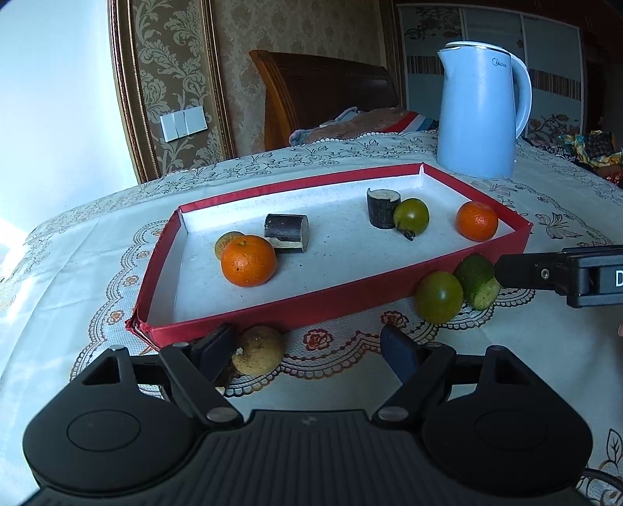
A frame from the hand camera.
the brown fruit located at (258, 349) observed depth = 15 centimetres
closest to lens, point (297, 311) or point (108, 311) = point (297, 311)
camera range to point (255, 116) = 114 centimetres
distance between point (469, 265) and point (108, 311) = 29 centimetres
